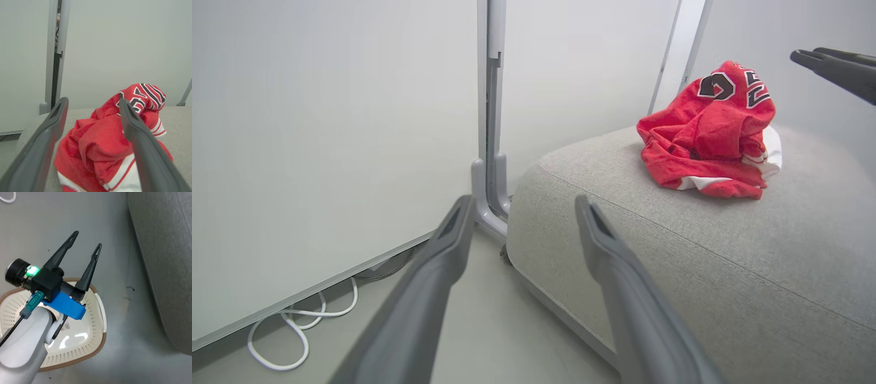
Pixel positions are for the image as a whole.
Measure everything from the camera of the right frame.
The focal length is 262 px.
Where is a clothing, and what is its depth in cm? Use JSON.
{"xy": [711, 133], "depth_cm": 33.1}
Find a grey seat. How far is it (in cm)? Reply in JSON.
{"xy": [726, 246], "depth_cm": 29.0}
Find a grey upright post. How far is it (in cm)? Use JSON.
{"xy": [492, 107], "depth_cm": 68.1}
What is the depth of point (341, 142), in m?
0.45
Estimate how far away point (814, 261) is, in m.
0.26
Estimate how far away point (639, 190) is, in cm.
37.3
